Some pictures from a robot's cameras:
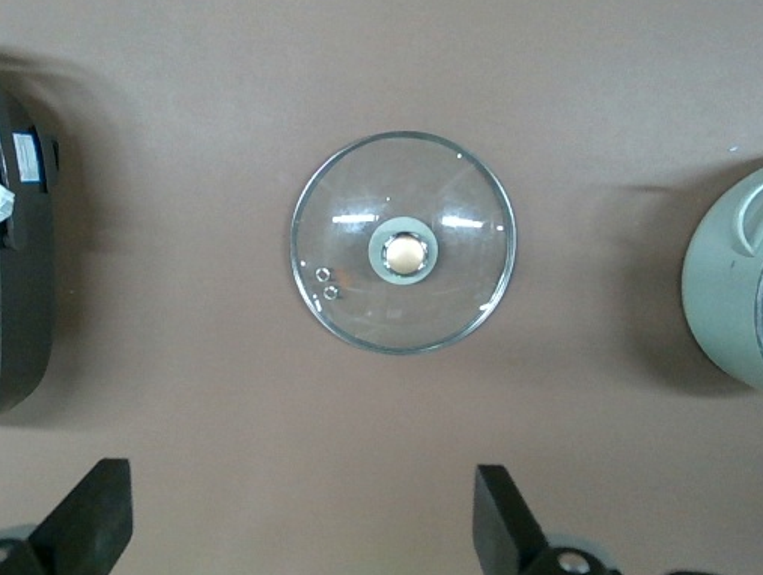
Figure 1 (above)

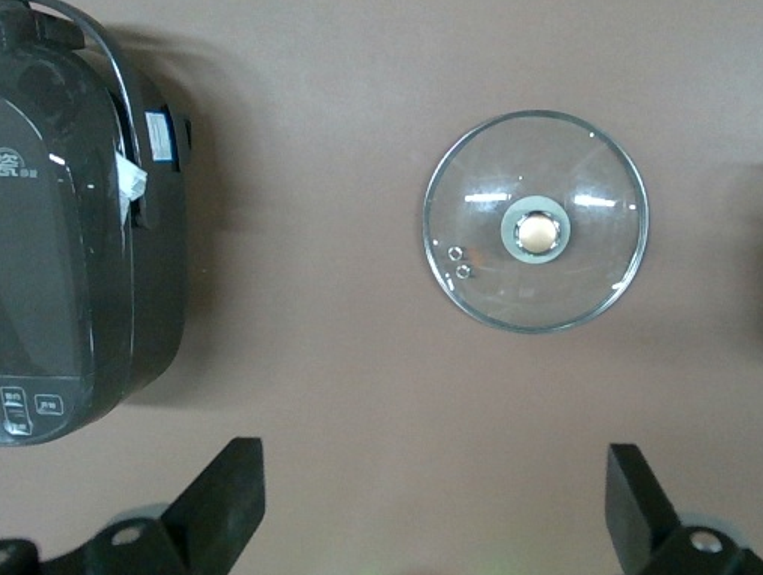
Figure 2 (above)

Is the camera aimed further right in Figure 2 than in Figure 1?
No.
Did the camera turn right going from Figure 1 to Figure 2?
No.
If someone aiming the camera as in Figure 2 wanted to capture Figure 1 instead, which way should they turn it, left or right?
Right.
